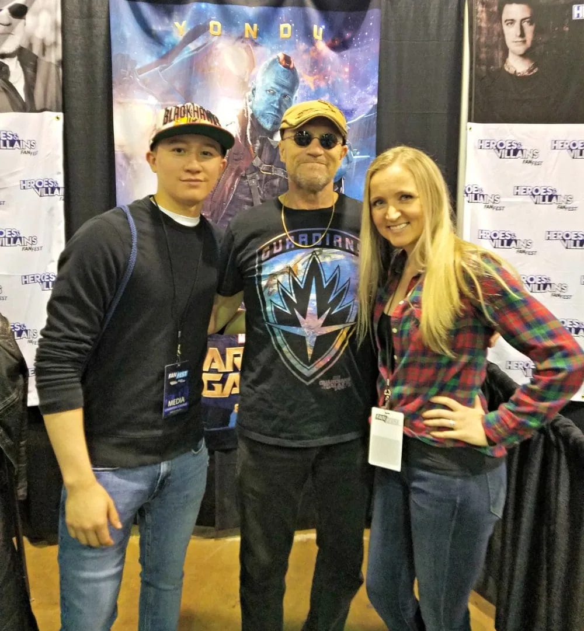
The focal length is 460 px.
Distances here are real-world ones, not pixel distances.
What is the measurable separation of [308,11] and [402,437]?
207cm

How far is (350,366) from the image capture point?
55.7 inches

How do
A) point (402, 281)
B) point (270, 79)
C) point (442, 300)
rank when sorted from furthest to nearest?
1. point (270, 79)
2. point (402, 281)
3. point (442, 300)

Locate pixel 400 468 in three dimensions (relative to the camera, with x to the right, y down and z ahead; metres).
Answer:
(0.30, 0.43, 1.28)

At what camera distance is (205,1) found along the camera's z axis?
2174 millimetres

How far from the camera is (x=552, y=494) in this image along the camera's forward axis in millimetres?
1353

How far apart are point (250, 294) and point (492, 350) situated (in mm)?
1577

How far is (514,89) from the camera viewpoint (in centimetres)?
230

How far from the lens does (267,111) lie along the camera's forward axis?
2.28m

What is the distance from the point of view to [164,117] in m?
1.27

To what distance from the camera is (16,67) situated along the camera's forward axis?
214cm

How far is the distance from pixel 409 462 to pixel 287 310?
558mm

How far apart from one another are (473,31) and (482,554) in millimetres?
2359

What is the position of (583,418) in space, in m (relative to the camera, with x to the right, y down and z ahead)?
(1.56, 0.55, 2.44)

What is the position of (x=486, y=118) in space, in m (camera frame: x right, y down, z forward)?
(1.00, -1.01, 2.33)

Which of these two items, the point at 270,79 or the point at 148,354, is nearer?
the point at 148,354

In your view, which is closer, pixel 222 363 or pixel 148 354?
pixel 148 354

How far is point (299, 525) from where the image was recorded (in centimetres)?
255

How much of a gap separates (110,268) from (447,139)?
200 centimetres

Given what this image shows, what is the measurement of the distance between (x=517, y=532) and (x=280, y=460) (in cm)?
79

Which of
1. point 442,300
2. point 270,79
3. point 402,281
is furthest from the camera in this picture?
point 270,79

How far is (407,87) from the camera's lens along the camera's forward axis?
2.37 m

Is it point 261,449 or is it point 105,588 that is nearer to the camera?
point 105,588
